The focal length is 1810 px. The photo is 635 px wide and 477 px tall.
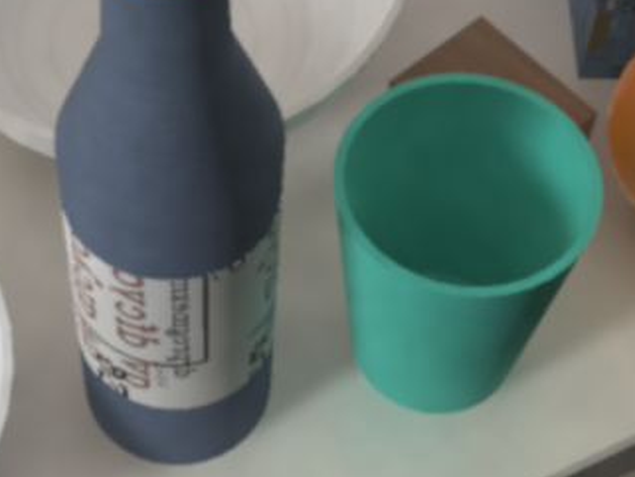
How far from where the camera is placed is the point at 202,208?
447 mm

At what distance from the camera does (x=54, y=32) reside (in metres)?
0.649

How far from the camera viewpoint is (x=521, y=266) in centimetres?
57.5

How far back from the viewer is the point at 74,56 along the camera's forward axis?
64.4 cm

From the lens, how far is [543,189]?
54.8cm

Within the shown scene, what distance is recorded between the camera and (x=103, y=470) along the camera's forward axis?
22.26 inches
